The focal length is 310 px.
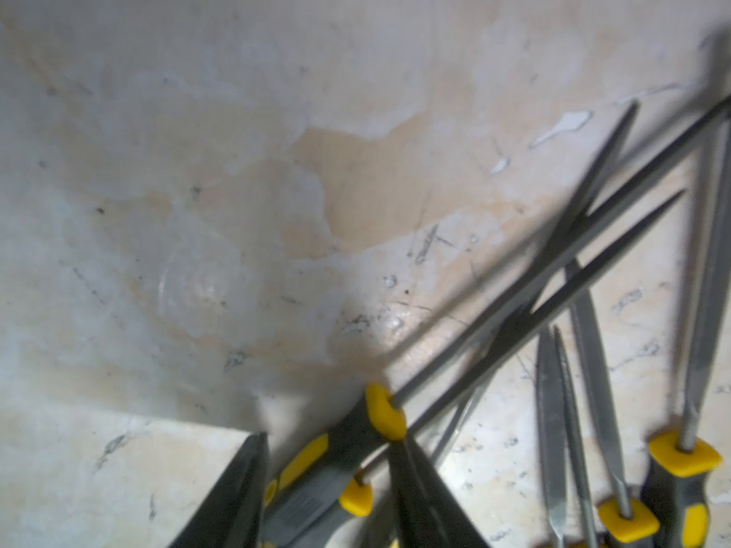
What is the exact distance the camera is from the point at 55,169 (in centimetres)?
6.4

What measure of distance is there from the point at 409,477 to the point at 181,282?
75mm

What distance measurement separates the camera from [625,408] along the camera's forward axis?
117 mm

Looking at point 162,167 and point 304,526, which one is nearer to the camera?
point 162,167

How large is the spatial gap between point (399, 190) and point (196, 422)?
9.2cm

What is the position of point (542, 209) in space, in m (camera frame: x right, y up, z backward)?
(0.046, 0.016, -0.085)

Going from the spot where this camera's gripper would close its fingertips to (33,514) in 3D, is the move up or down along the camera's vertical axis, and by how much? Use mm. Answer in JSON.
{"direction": "down", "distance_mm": 33}

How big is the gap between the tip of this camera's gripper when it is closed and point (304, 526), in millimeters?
27

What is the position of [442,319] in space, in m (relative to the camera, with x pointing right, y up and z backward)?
(0.022, -0.013, -0.093)

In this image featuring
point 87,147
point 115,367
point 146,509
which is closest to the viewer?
point 87,147

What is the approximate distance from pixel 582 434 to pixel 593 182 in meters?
0.087

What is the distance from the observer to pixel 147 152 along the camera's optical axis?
6.6cm

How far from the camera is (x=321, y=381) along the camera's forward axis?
95 mm

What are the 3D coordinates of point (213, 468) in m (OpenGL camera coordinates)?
(-0.054, -0.064, -0.103)

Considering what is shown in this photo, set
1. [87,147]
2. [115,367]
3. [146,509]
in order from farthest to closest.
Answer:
[146,509] > [115,367] > [87,147]

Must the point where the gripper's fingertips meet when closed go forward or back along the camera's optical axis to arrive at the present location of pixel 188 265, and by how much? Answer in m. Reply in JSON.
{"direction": "back", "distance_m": 0.018}

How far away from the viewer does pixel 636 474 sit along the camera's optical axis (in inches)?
5.17

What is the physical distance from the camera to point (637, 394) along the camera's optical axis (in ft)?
0.376

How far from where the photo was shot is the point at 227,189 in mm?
72

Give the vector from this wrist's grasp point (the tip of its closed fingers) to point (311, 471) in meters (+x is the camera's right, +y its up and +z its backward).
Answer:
(-0.007, -0.005, 0.003)

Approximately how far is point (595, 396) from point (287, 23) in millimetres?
135

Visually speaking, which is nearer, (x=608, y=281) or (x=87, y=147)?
(x=87, y=147)

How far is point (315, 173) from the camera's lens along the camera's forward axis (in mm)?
73

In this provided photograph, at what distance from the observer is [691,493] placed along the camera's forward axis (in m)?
0.121

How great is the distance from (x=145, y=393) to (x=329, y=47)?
0.337 ft

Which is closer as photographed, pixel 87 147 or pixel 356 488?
pixel 87 147

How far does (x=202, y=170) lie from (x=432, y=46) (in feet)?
0.190
